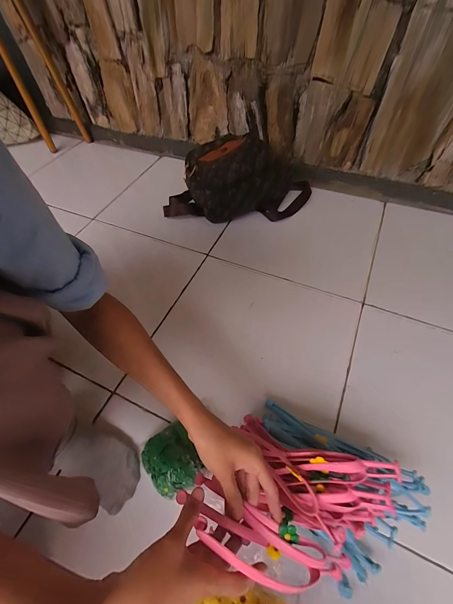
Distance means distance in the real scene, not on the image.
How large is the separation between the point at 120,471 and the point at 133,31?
1.05 m

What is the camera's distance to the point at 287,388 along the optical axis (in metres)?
0.52

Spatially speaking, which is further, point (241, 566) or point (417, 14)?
point (417, 14)

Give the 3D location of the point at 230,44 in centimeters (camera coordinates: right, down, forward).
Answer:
(1.1, -65.0, 67.2)

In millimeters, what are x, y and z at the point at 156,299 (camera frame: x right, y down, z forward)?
(-235, -9, 893)

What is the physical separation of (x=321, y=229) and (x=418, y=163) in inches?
12.00

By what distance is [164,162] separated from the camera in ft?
3.27

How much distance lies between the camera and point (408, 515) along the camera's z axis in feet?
1.13

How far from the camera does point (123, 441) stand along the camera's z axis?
17.63 inches

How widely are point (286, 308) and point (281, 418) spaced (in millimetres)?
255

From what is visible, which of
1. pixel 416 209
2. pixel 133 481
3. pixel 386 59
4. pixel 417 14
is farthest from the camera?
pixel 416 209

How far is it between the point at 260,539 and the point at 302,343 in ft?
1.16

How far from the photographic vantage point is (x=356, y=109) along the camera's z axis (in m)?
0.66

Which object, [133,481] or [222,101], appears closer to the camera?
[133,481]

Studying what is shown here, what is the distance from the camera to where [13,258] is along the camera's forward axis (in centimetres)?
21.4

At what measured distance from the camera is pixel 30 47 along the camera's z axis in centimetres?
87.9

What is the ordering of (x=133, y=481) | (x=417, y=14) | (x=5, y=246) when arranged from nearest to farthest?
(x=5, y=246) < (x=133, y=481) < (x=417, y=14)

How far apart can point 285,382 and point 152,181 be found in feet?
3.19

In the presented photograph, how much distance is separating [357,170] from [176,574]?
0.91 m

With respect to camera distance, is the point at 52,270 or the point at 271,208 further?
the point at 271,208

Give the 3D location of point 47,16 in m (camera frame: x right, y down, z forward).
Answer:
(-0.525, -0.837, 0.778)

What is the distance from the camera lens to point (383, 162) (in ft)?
2.37

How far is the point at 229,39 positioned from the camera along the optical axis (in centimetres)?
66.9
